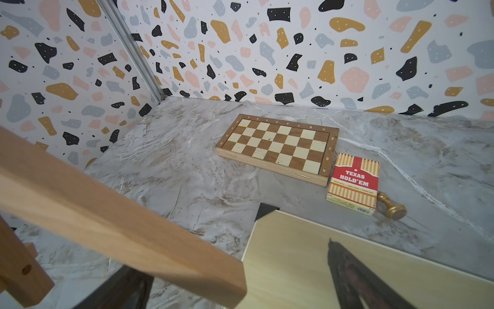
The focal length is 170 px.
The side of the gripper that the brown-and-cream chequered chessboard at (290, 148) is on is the right.
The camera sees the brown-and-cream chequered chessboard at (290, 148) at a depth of three hundred forty-five millimetres.
